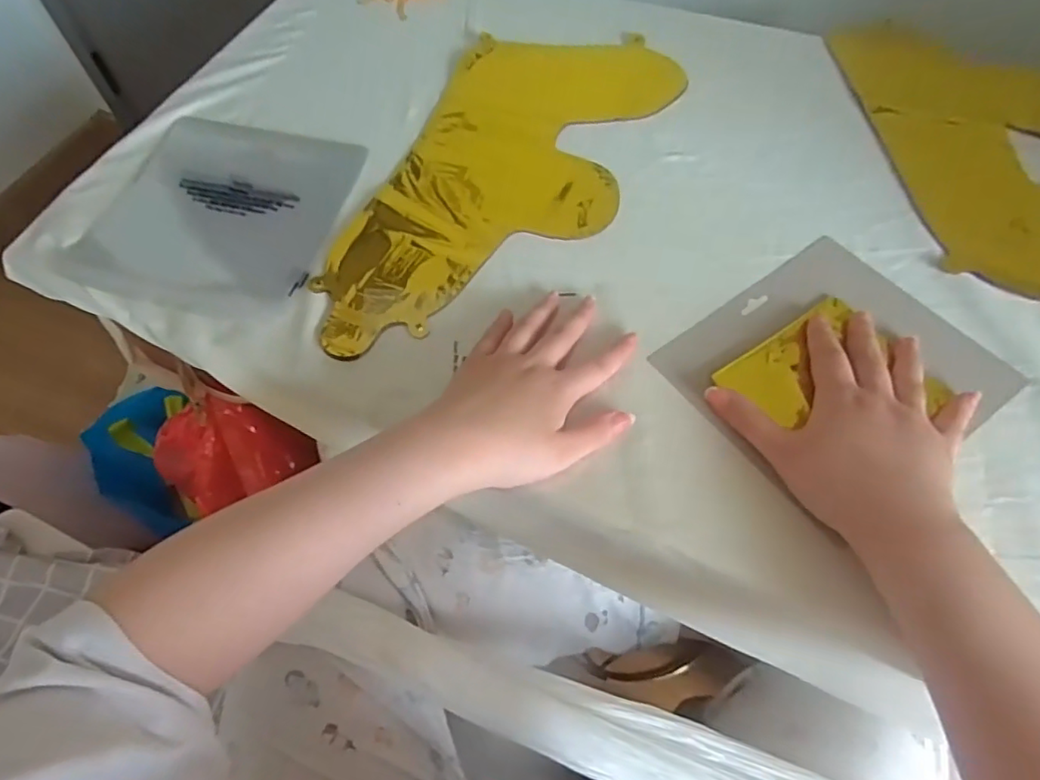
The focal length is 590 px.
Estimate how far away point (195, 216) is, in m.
0.52
